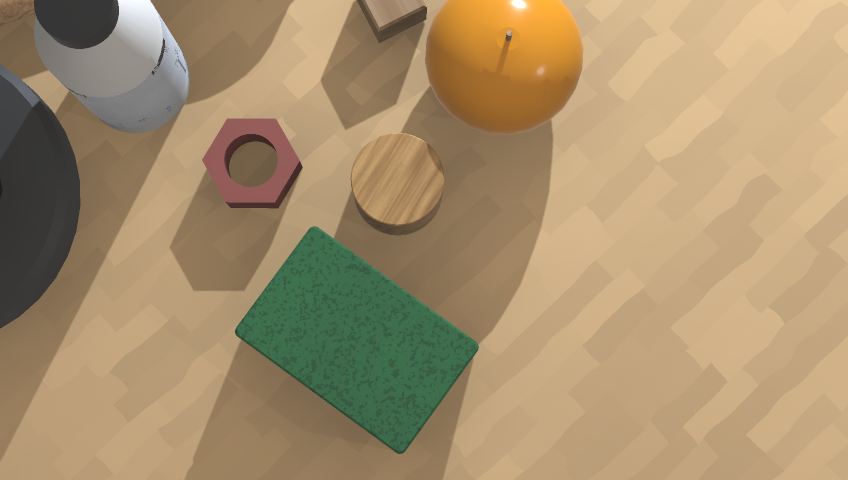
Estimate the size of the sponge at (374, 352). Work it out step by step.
Actual size ≈ 9.1 cm
Opposite edges: (273, 278), (440, 400)
Size in pixels = √((440 − 273)² + (400 − 278)²) = 207 px
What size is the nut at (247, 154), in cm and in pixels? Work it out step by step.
Actual size ≈ 4.7 cm
Opposite edges: (227, 118), (277, 207)
Size in pixels = √((277 − 227)² + (207 − 118)²) = 102 px
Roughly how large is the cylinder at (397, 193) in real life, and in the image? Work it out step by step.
Actual size ≈ 4.6 cm
Opposite edges: (397, 133), (397, 234)
Size in pixels = 234 − 133 = 101 px
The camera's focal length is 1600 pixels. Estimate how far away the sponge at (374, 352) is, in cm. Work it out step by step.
Distance = focal length × actual size ÷ size in pixels = 1600 × 9.1 ÷ 207 = 70.3 cm
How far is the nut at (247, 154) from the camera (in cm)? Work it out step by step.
Distance = focal length × actual size ÷ size in pixels = 1600 × 4.7 ÷ 102 = 73.7 cm
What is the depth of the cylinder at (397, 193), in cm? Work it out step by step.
Distance = focal length × actual size ÷ size in pixels = 1600 × 4.6 ÷ 101 = 72.9 cm
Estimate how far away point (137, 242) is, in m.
0.740
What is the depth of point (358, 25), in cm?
75.2
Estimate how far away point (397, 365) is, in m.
0.699
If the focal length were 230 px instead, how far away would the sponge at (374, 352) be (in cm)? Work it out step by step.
Distance = focal length × actual size ÷ size in pixels = 230 × 9.1 ÷ 207 = 10.1 cm
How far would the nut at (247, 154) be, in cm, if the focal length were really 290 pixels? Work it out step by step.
Distance = focal length × actual size ÷ size in pixels = 290 × 4.7 ÷ 102 = 13.4 cm
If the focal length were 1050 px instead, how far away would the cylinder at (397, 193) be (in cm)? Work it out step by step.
Distance = focal length × actual size ÷ size in pixels = 1050 × 4.6 ÷ 101 = 47.8 cm
